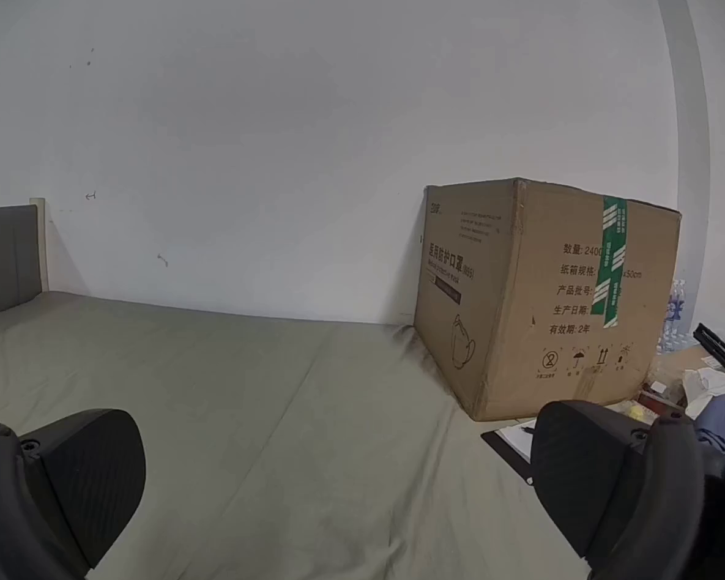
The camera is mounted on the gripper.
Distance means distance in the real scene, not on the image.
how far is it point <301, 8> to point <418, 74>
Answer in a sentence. distance from point <301, 8> to point <418, 74> is roughly 49.1 cm
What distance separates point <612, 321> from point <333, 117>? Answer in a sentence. The direct distance between point <612, 321> and point <333, 117> works out to 102.3 cm.
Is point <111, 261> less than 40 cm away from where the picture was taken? no
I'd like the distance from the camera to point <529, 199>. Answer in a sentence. From the lens, point <529, 199> is about 58.0 cm away.
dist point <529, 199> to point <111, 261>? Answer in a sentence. The actual distance between point <529, 199> and point <111, 261> is close to 136.4 cm.
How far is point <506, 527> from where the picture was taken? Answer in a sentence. The distance from the camera to point <506, 527> comes out to 40.8 cm.
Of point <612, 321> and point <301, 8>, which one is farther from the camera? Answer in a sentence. When point <301, 8> and point <612, 321> are compared by camera distance, the farther is point <301, 8>.
